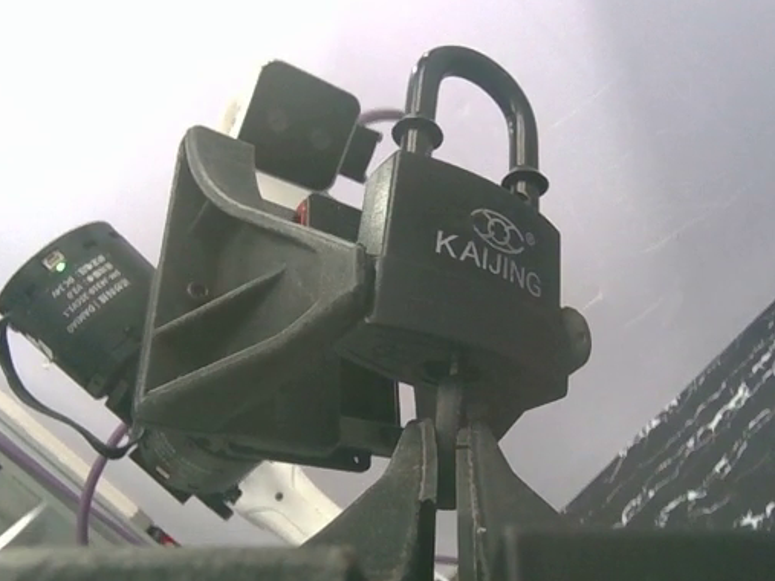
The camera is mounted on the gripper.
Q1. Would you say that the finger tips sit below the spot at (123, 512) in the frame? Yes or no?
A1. No

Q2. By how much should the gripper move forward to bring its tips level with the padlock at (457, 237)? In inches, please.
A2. 1.2

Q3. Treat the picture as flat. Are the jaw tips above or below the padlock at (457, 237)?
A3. Below

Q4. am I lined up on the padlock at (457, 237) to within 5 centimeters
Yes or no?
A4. Yes

